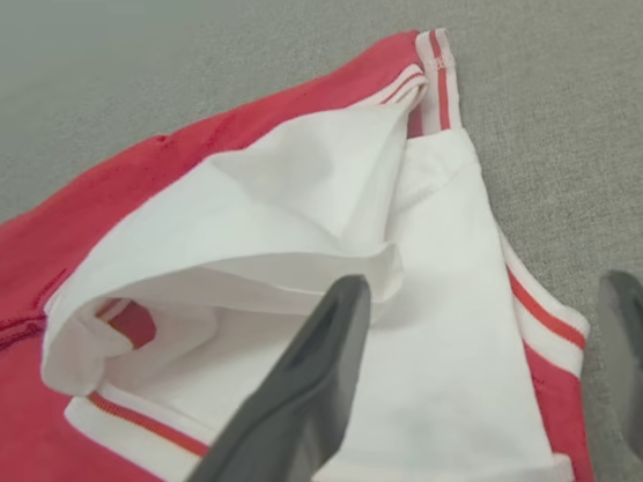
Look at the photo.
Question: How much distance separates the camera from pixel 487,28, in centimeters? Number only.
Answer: 25.1

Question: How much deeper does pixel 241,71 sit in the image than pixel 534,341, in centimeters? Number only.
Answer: 19.1

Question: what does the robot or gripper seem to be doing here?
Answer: it seems to be handling or folding a red and white garment.

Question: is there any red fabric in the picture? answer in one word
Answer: yes

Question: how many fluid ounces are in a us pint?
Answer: 16 fluid ounces

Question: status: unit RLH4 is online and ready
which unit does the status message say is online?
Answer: the unit that's online is RLH4.

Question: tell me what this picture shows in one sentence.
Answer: a crumpled red and white piece of clothing with striped trim lies on a grey surface, with dark, blurry gripper fingers in front of it.

